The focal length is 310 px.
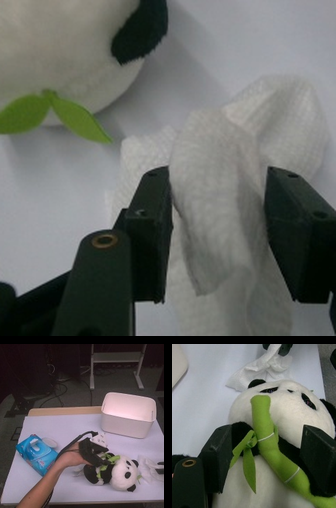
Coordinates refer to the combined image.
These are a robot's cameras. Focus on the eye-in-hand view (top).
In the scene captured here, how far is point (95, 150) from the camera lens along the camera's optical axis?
0.188 metres

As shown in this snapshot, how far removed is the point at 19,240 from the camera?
0.564 feet

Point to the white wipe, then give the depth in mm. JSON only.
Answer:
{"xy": [221, 210], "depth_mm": 82}

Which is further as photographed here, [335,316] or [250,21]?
[250,21]

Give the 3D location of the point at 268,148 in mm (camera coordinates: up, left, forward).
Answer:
(8, -43, 127)

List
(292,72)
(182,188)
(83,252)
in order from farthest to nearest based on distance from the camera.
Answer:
1. (292,72)
2. (182,188)
3. (83,252)

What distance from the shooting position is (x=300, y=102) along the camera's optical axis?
0.511 ft

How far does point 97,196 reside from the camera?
0.174 m

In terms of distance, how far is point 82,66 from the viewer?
0.146 metres

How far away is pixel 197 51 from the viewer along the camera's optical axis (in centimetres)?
20.7

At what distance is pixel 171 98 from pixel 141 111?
0.020m

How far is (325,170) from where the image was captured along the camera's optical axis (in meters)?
0.153

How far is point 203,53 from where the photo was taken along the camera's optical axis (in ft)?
0.672

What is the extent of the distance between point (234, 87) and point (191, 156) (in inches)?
4.34

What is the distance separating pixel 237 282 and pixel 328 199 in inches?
3.73

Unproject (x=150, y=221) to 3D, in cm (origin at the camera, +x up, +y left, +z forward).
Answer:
(-1.2, 0.4, 7.0)

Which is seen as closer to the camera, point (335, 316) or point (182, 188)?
point (335, 316)

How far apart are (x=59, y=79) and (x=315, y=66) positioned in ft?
0.487
